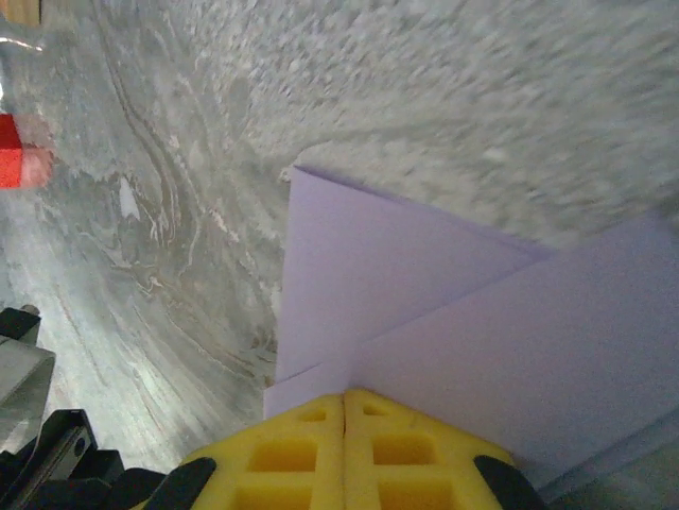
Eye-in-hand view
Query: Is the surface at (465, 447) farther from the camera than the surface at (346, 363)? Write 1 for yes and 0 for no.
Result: 0
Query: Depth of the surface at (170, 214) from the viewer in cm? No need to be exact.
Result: Approx. 15 centimeters.
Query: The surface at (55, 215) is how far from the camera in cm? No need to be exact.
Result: Approx. 28 centimeters.
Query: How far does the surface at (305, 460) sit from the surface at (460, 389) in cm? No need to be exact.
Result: Approx. 3 centimeters.
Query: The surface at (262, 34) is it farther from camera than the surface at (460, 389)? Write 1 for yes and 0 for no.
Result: 1
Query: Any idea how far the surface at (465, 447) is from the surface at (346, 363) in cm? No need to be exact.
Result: Approx. 3 centimeters.
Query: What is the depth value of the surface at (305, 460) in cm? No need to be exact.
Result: Approx. 7 centimeters.
